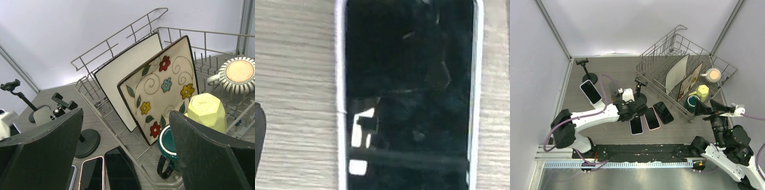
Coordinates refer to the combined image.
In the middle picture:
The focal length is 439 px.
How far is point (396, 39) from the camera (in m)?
0.226
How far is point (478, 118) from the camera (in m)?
0.241
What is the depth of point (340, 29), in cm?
22.2
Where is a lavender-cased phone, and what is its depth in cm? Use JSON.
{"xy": [410, 111], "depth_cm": 23.5}
